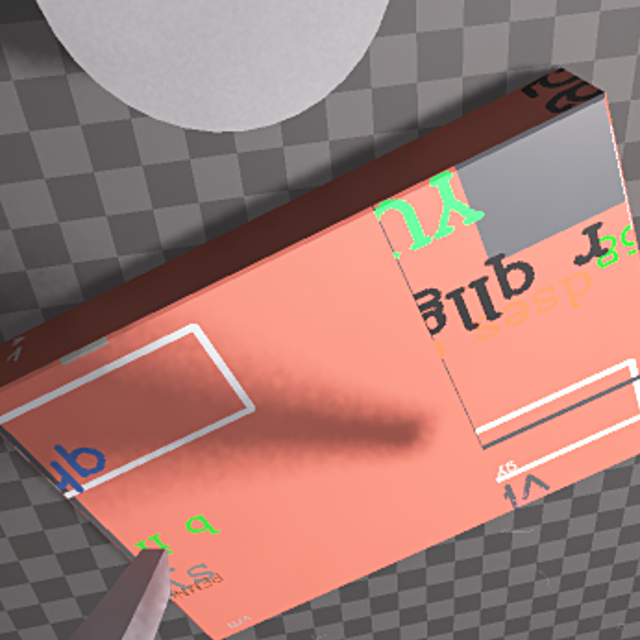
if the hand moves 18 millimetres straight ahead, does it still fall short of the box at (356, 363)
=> yes
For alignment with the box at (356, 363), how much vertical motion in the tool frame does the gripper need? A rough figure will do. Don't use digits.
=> up: thirty millimetres
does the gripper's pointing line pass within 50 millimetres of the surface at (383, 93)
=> no
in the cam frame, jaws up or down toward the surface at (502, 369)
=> up
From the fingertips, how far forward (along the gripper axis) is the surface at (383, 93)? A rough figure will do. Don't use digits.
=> forty-six millimetres
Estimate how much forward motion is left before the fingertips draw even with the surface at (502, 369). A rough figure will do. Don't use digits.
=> fifty millimetres
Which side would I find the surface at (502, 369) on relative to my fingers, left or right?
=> right
